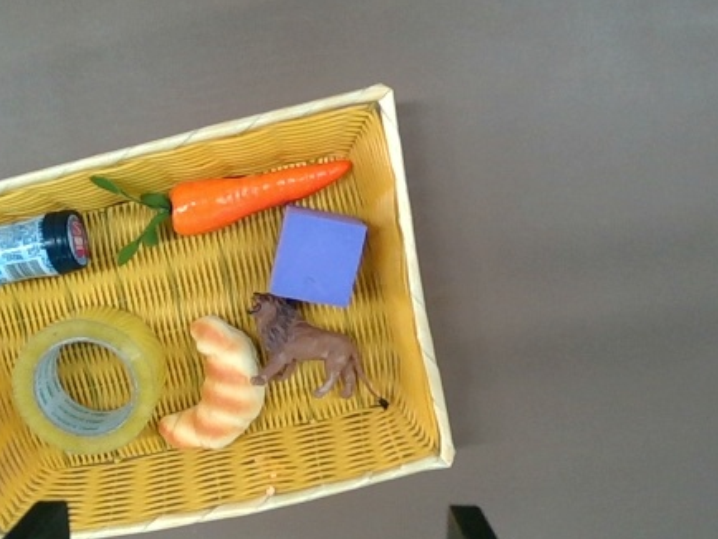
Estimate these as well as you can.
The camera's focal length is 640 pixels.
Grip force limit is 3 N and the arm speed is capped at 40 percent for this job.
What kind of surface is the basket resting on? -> The basket is resting on a plain grey-brown surface.
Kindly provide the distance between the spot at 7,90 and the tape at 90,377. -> 24.5 cm
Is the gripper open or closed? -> The gripper is open, with its two fingers well apart.
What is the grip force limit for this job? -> 3 N
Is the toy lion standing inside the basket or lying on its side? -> Lying on its side
